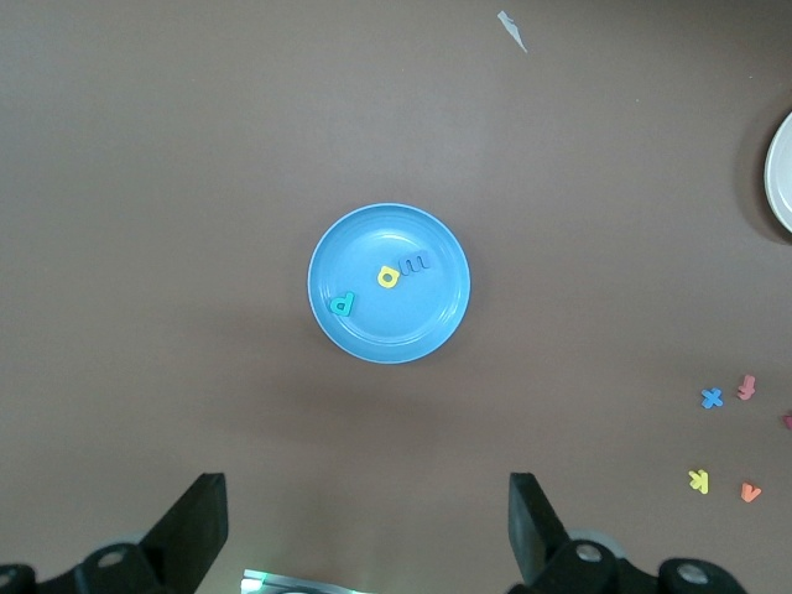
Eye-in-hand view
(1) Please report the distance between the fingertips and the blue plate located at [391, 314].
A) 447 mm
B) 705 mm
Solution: A
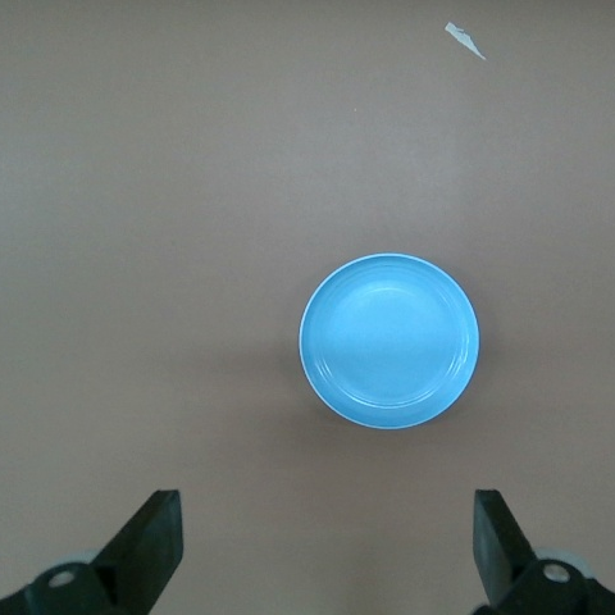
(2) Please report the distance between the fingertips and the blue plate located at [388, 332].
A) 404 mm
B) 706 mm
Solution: A
